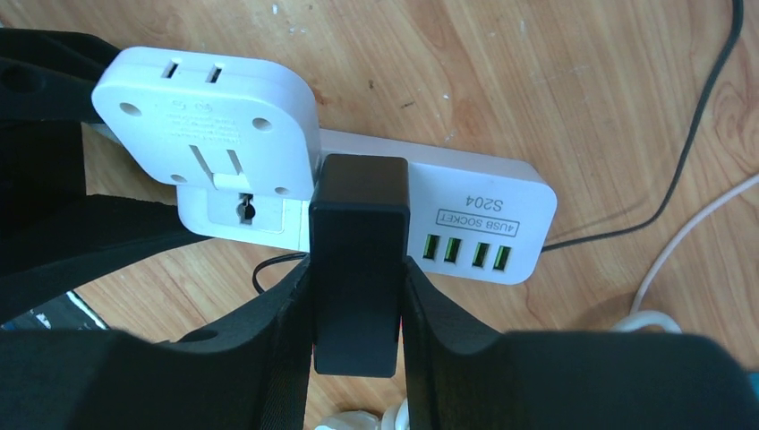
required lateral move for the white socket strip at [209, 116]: left
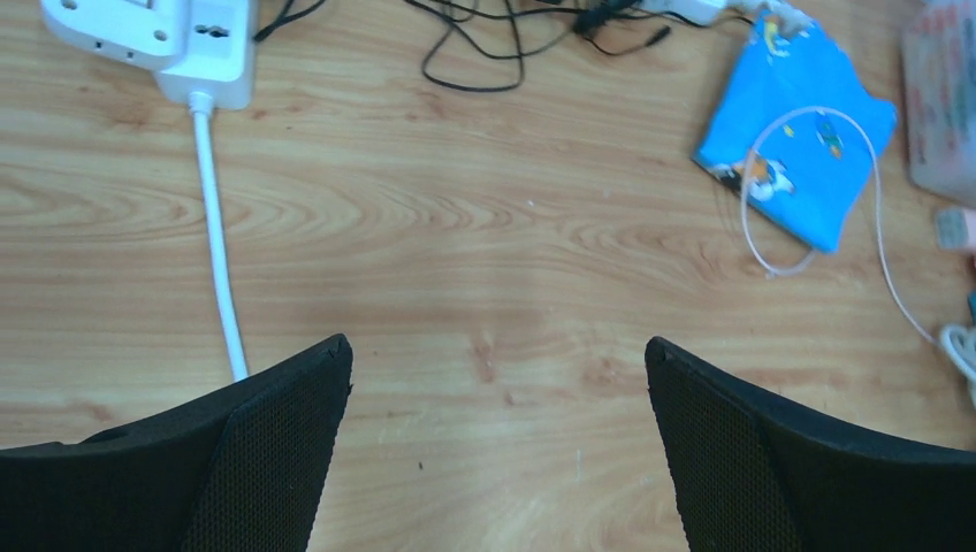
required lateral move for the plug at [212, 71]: left
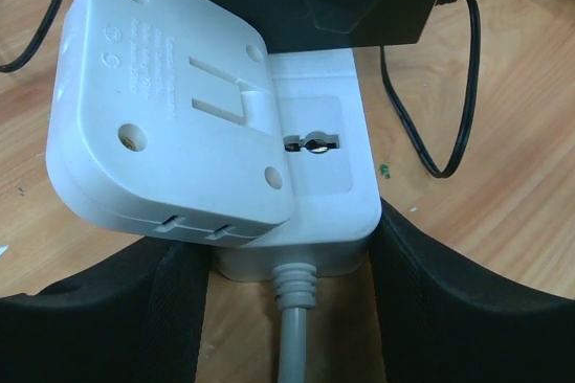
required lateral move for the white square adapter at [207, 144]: left
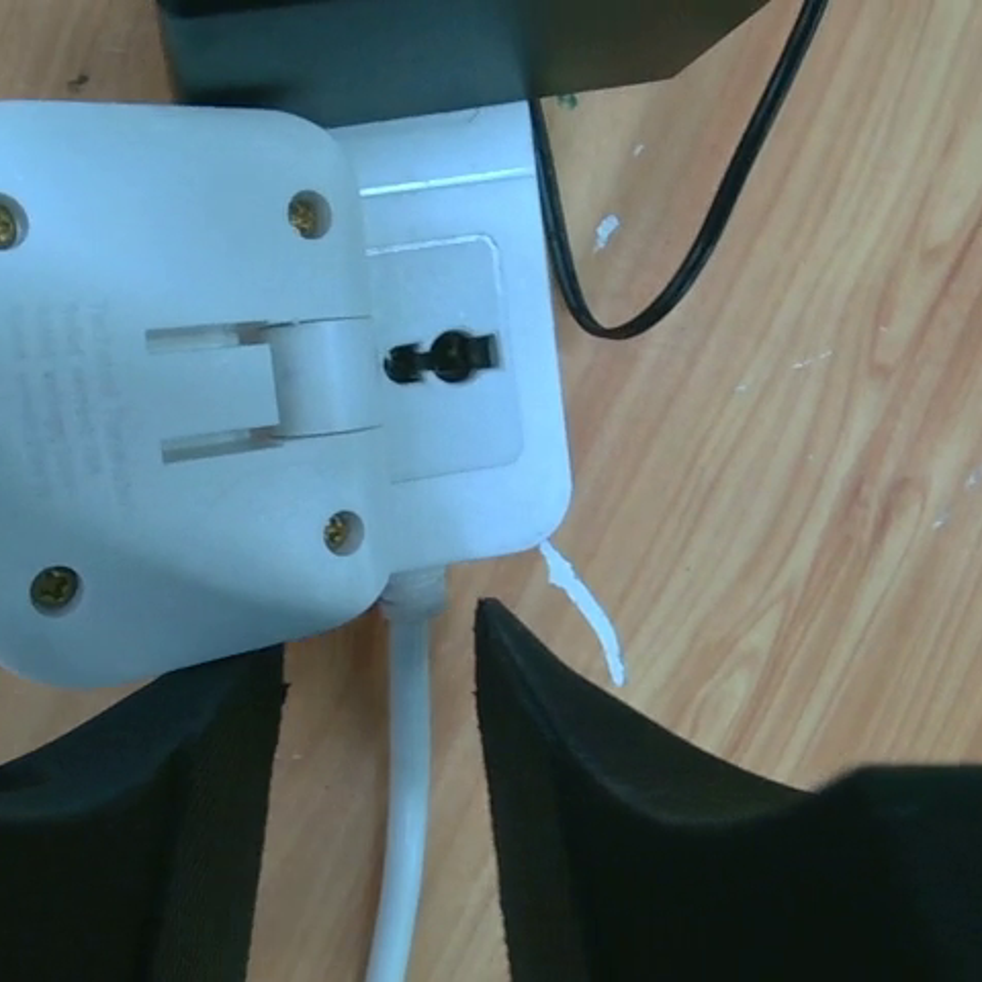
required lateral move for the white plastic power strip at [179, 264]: left
